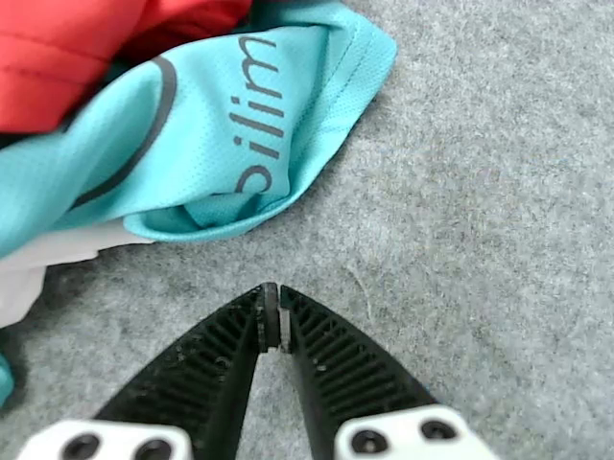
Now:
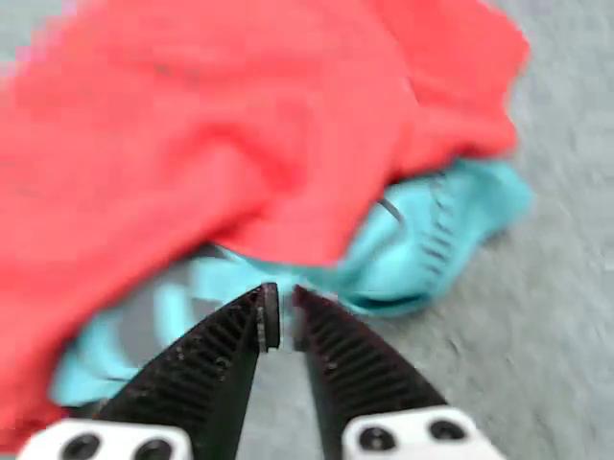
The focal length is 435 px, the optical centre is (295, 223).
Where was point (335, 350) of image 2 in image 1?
on the gripper
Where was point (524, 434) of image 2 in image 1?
[468, 367]
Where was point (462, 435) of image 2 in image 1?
on the gripper
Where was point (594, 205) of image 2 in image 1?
[489, 61]
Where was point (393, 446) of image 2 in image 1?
on the gripper
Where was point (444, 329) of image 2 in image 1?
[333, 253]
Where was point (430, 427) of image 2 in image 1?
on the gripper
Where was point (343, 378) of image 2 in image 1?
on the gripper
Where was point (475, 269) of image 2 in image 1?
[357, 169]
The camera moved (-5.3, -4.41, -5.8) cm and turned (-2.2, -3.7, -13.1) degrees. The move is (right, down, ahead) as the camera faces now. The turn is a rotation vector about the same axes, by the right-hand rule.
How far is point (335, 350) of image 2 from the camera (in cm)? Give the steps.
Same point in image 1: it moves with the camera, so can't triangulate
Estimated depth ≈ 9.9 cm
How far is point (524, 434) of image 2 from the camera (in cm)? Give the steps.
Same point in image 1: (468, 367)
Lens distortion: small
With the camera's turn undone = (468, 367) rotated by (2.2, 3.7, 13.1) degrees = (462, 391)
Shift in x = 462 - 524 = -62 px
Pixels from centre = 462 - 295 = 167 px
Depth = (focal length · move right - pixels from centre · move ahead) / shift = (435 · (-5.3) - 167 · (-5.8)) / (-62) = (-2305.5 - (-968.6)) / (-62) = -1336.9 / (-62) = 21.6 cm
